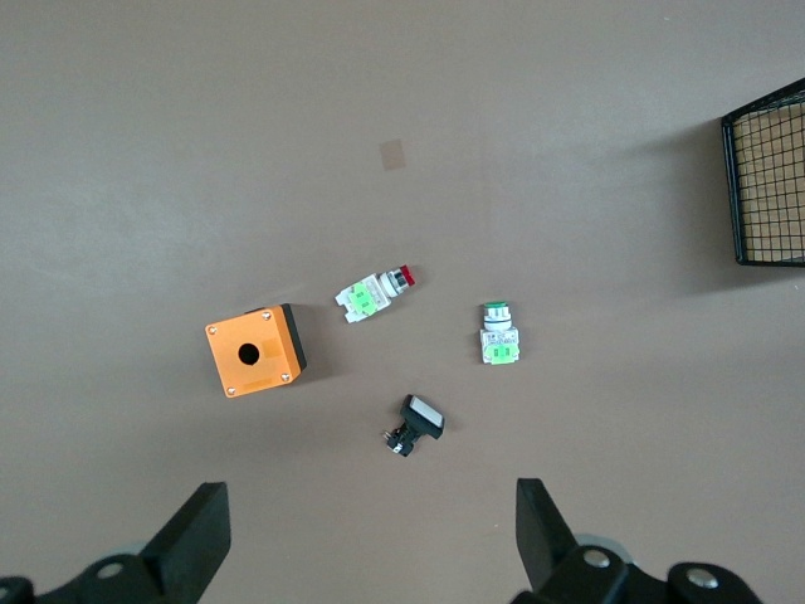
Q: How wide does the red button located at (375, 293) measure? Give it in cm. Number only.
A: 3.7
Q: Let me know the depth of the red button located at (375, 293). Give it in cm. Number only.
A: 51.0
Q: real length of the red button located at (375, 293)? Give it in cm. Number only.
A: 7.9
